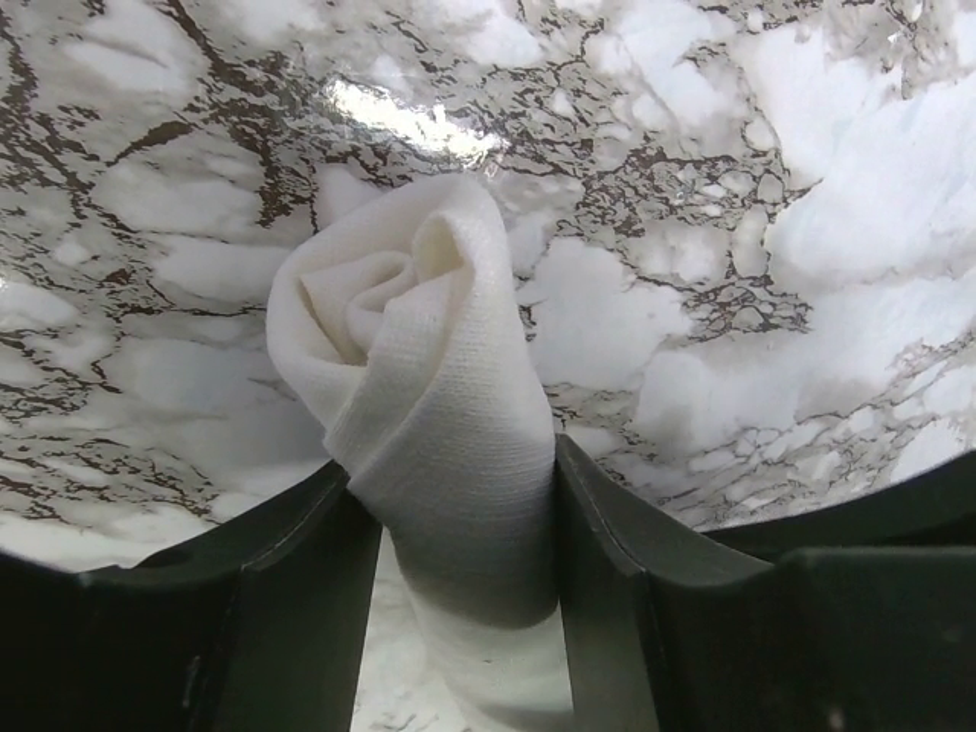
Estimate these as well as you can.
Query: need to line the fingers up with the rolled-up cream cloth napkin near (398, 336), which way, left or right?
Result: Left, I think.
